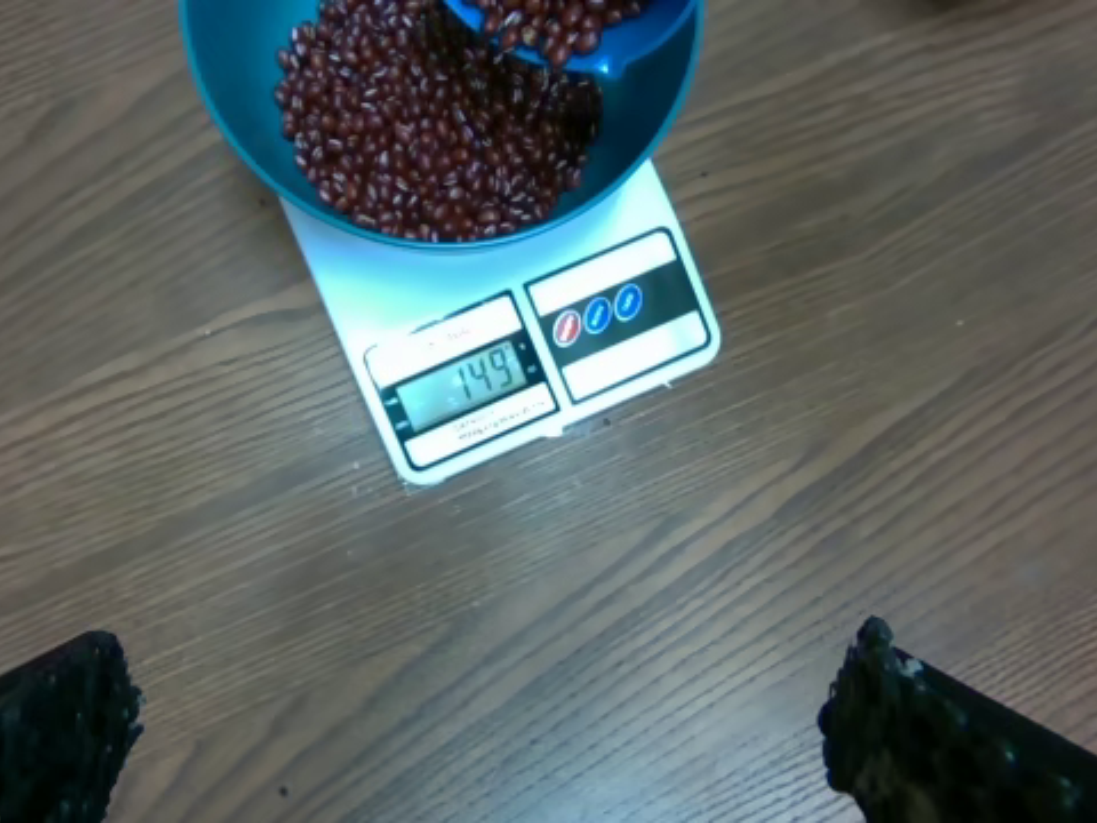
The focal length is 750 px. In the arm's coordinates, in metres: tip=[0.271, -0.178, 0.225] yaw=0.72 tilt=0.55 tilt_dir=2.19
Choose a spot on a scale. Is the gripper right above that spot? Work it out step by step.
Scale: pixel (643, 309)
Going straight down, the gripper lands at: (457, 537)
Offset right in the image ≈ 0.078 m
Offset up in the image ≈ 0.099 m
Image right, in the arm's axes = (cos(yaw), sin(yaw)) = (cos(0.72), sin(0.72)) = (0.752, 0.659)
Image up, in the arm's axes = (-sin(yaw), cos(yaw)) = (-0.659, 0.752)
Move = offset right * image right + offset up * image up = 0.078 * (0.752, 0.659) + 0.099 * (-0.659, 0.752) = (-0.007, 0.126) m
Target = tip + move = (0.271, -0.178) + (-0.007, 0.126) = (0.264, -0.052) m
Length of the move = sqrt((-0.007)^2 + 0.126^2) = 0.126 m
Lined up (within 0.02 m)? 0.126 >= 0.02, so no
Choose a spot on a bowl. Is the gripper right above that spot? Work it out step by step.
Bowl: pixel (652, 104)
Going straight down, the gripper lands at: (457, 537)
Offset right in the image ≈ 0.065 m
Offset up in the image ≈ 0.159 m
Image right, in the arm's axes = (cos(yaw), sin(yaw)) = (cos(0.72), sin(0.72)) = (0.752, 0.659)
Image up, in the arm's axes = (-sin(yaw), cos(yaw)) = (-0.659, 0.752)
Move = offset right * image right + offset up * image up = 0.065 * (0.752, 0.659) + 0.159 * (-0.659, 0.752) = (-0.056, 0.162) m
Target = tip + move = (0.271, -0.178) + (-0.056, 0.162) = (0.215, -0.016) m
Length of the move = sqrt((-0.056)^2 + 0.162^2) = 0.171 m
Lined up (within 0.02 m)? 0.171 >= 0.02, so no
